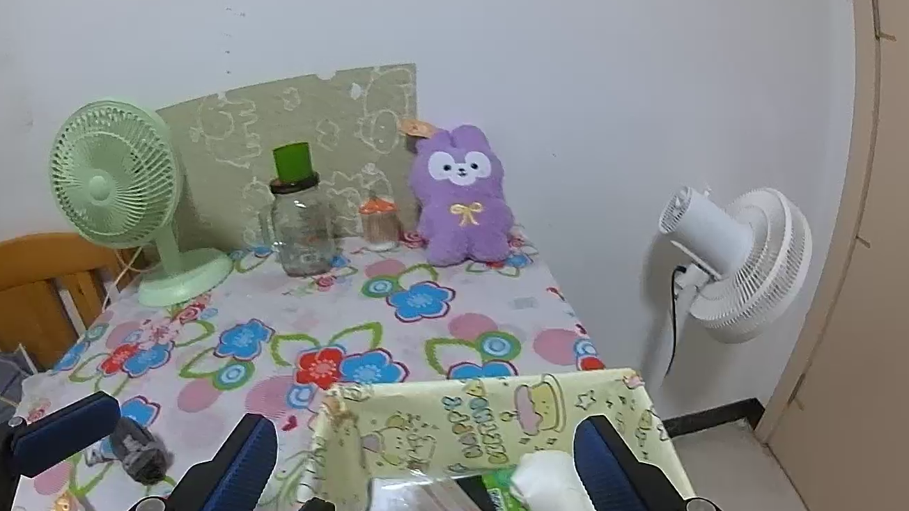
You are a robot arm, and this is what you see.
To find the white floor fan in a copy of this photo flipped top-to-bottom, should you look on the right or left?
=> Right
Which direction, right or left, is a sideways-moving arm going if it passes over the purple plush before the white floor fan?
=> Right
